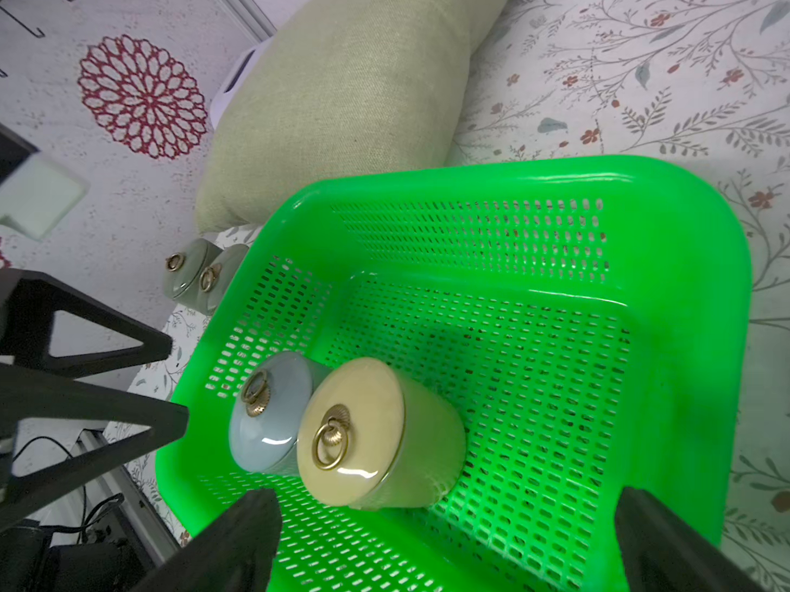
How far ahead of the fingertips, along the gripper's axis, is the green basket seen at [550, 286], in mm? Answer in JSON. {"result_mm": 196}
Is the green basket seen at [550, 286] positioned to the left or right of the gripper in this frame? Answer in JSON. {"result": "right"}
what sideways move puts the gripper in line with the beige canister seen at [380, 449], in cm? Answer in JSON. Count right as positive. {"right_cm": -3.6}
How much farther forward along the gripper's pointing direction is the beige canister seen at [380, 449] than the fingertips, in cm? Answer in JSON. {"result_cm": 7.8}
